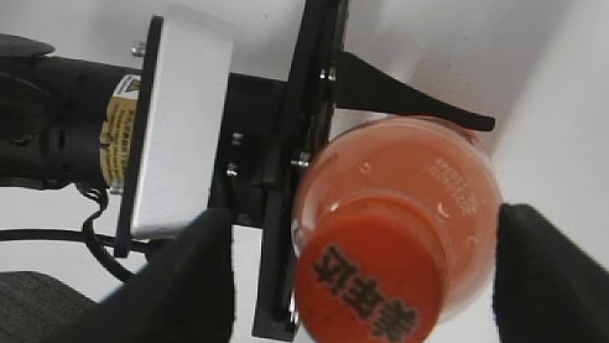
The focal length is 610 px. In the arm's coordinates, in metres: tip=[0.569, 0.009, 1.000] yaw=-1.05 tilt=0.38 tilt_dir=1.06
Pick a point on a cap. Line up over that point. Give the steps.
Cap: pixel (371, 303)
Going straight down, the gripper lands at: (366, 252)
Gap right in the picture ≈ 0.002 m
Gap up in the picture ≈ -0.007 m
Picture right, in the arm's axes = (cos(yaw), sin(yaw)) = (cos(-1.05), sin(-1.05)) = (0.498, -0.867)
Picture up, in the arm's axes = (-sin(yaw), cos(yaw)) = (0.867, 0.498)
Move = gap right * picture right + gap up * picture up = 0.002 * (0.498, -0.867) + (-0.007) * (0.867, 0.498) = (-0.005, -0.005) m
New position = tip + move = (0.569, 0.009) + (-0.005, -0.005) = (0.564, 0.004) m
Length of the move = sqrt((-0.005)^2 + (-0.005)^2) = 0.007 m
Lined up already (within 0.02 m)? 0.007 < 0.02, so yes
